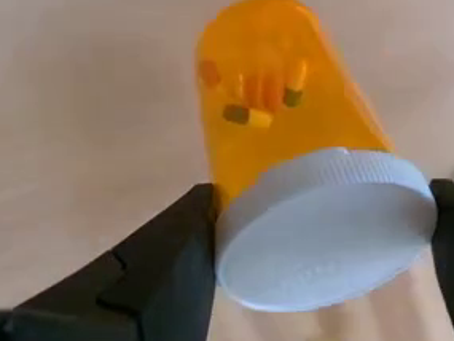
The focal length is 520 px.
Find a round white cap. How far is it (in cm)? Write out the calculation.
Location: (325, 228)
Opposite edges: (217, 263), (429, 193)
Size in the image = sqrt((429 - 217)^2 + (263 - 193)^2) = 223 px
Real size: about 4.0 cm
Depth = focal length * real size / size in the image = 520 * 4.0 / 223 = 9.3 cm
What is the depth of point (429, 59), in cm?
19.5
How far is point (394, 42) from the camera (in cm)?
19.0
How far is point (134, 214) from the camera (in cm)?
17.2
